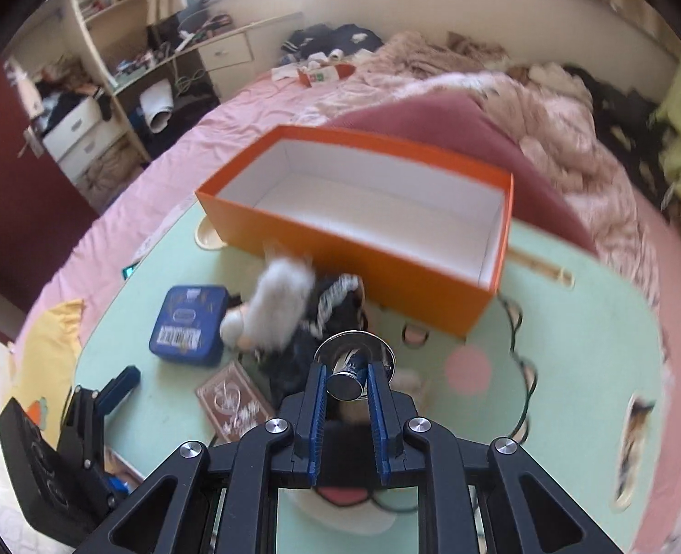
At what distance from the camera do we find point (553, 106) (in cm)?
44.6

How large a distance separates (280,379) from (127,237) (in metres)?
0.676

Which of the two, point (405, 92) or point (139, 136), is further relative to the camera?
point (139, 136)

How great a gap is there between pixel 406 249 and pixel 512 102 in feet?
1.511

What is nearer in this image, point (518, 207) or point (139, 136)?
point (518, 207)

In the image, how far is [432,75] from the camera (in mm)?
736

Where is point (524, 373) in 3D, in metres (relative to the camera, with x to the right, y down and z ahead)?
(0.141, 0.071, 0.174)

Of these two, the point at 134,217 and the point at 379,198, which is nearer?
the point at 379,198

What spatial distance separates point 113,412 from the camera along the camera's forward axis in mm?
175

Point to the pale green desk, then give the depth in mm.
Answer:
(575, 354), 174 mm

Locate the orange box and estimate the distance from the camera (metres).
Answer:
(346, 244), 0.173 metres

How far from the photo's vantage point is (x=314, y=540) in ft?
0.409

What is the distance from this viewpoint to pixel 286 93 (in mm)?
892

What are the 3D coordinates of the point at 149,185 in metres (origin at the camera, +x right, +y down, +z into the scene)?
(-0.581, -0.290, 0.693)

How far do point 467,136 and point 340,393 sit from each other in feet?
1.038

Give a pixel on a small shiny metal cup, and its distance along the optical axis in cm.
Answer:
(348, 372), 11.8 cm

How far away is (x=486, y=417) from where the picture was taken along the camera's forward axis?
0.531 feet

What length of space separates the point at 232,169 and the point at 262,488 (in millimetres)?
266

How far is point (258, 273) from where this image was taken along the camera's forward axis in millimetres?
242

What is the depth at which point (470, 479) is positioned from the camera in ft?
0.192
